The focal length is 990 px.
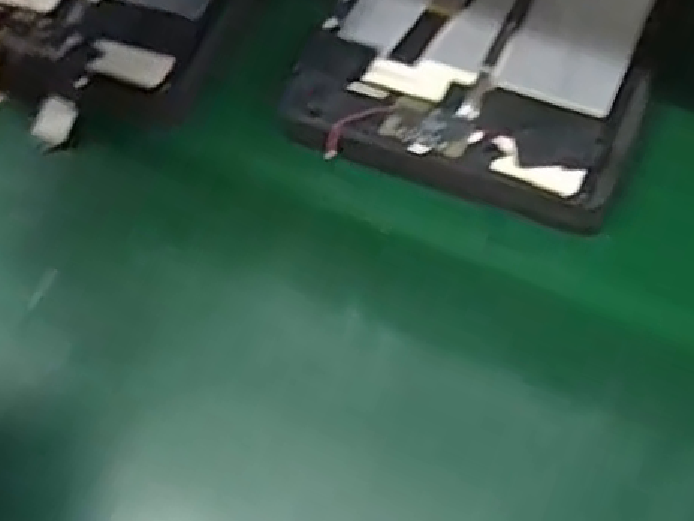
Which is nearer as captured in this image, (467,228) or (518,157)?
(518,157)

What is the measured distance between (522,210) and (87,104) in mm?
204

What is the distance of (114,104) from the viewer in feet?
1.513

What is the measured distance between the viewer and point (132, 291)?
1.442 feet

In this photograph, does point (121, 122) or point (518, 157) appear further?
point (121, 122)

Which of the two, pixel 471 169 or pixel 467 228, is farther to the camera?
pixel 467 228

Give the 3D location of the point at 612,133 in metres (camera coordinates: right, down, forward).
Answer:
(0.116, -0.055, 0.418)

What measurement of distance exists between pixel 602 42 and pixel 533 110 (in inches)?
2.06

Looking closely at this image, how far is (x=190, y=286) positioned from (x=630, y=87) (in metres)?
0.215

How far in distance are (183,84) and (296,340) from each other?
0.130 meters

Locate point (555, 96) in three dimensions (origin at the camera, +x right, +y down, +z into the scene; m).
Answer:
(0.093, -0.073, 0.429)

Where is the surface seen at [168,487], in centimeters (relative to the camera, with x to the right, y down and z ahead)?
(-7.4, 9.4, 43.3)

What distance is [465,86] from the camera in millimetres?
437

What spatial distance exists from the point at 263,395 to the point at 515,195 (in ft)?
0.465

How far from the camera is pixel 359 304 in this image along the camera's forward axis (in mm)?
462

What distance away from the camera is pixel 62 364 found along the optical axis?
16.85 inches

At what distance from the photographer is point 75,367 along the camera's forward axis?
429 mm

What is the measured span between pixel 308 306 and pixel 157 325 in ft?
0.219

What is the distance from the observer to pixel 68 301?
43.4 cm

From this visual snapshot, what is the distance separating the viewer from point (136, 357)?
0.435 m

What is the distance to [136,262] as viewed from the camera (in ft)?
1.455
